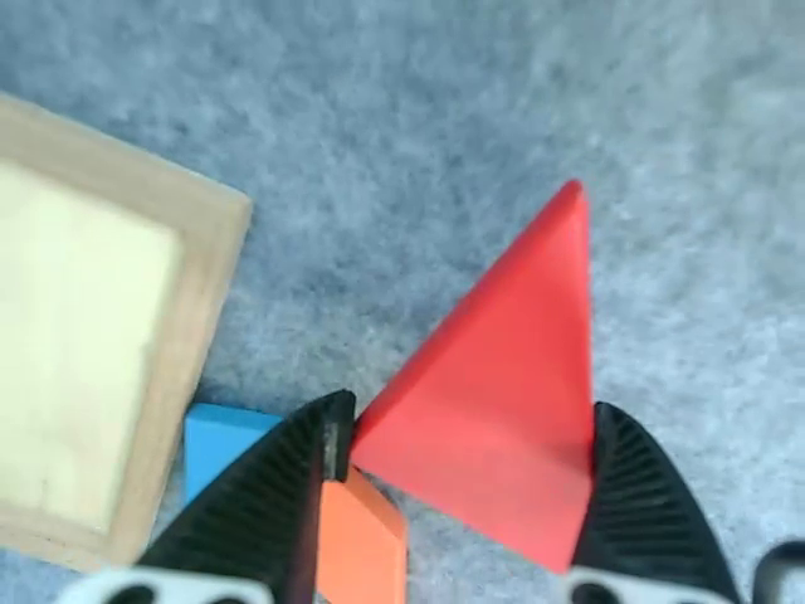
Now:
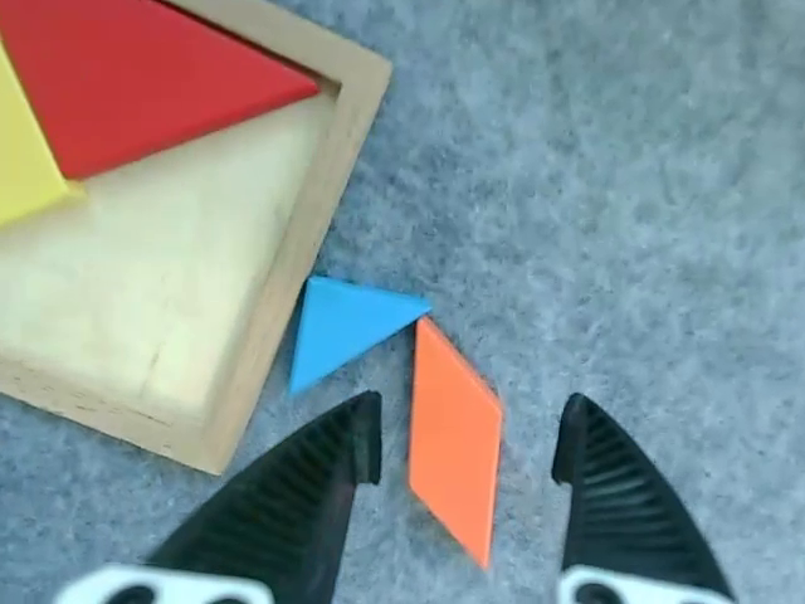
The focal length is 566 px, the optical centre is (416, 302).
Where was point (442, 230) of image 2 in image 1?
[333, 355]
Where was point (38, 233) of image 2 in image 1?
out of view
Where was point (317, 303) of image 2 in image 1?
[197, 442]
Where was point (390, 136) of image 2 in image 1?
[264, 262]
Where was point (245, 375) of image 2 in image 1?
[135, 503]
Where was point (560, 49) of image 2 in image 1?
[459, 158]
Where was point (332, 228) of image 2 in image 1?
[212, 354]
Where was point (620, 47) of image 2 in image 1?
[535, 153]
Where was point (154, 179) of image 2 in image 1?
[3, 314]
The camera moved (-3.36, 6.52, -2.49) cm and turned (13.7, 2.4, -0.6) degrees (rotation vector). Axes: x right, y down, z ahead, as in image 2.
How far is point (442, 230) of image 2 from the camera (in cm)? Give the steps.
In image 1: (333, 355)
Lens distortion: small
Corrected for the turn = (333, 355) rotated by (-13.7, -2.4, 0.6) degrees = (302, 497)
Disparity in y = 497 - 230 = 267 px
Pixels from centre = 497 - 302 = 195 px
Depth = (focal length · move down - pixels from centre · move ahead) / disparity = (566 · 6.52 - 195 · (-2.49)) / 267 = (3690.32 - (-485.55)) / 267 = 4175.87 / 267 = 15.6 cm
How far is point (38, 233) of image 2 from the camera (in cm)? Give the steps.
In image 1: out of view, so can't triangulate
Estimated depth ≈ 15.1 cm
